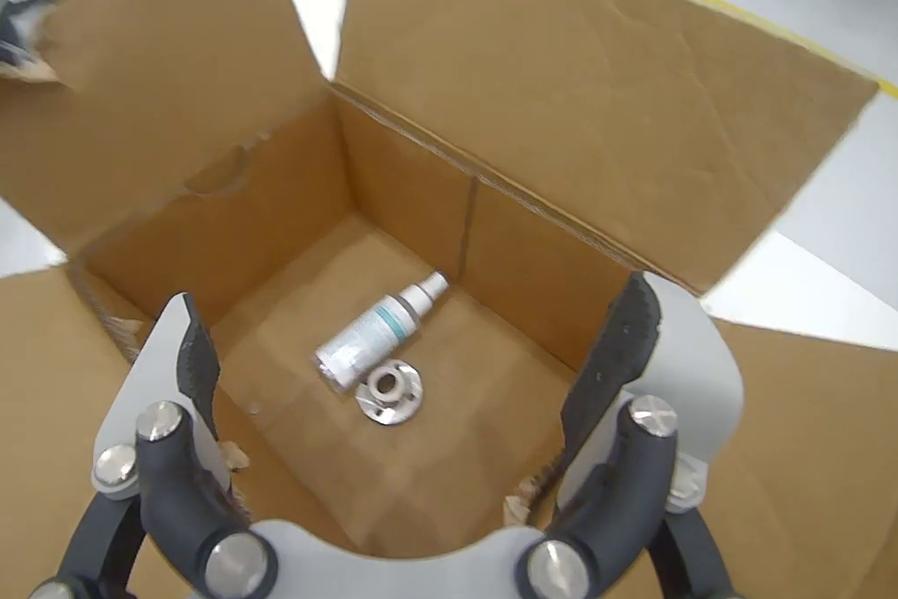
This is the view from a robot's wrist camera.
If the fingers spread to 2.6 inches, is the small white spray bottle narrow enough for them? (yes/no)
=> Yes.
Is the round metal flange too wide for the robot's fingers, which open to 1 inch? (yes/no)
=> Yes.
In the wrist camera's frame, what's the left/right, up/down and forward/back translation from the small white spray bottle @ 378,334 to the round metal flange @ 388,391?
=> 0.3 inches to the right / 1.9 inches down / 0.0 inches forward.
